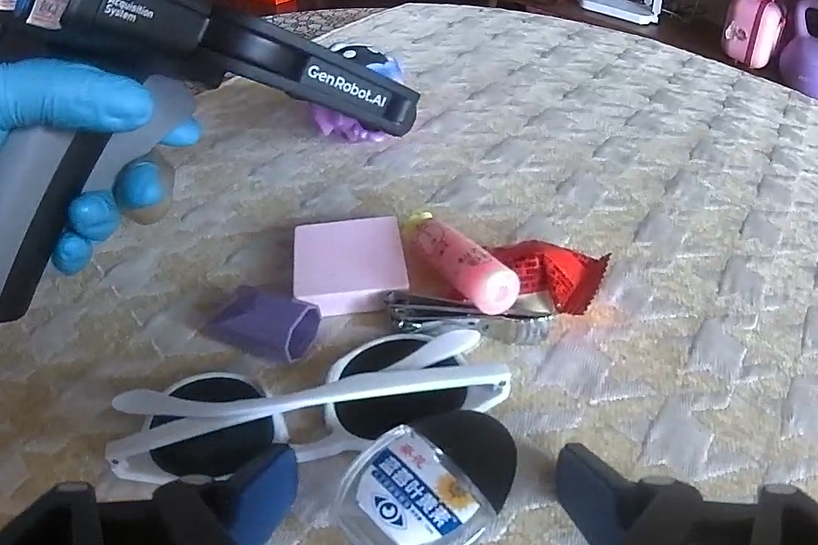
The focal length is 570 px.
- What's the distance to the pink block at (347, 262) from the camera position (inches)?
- 8.3 in
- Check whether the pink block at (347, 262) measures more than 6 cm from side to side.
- No
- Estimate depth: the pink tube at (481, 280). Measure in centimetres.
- 18.5 cm
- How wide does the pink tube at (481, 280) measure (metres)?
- 0.016 m
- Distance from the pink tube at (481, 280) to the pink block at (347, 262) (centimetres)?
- 5.5 cm
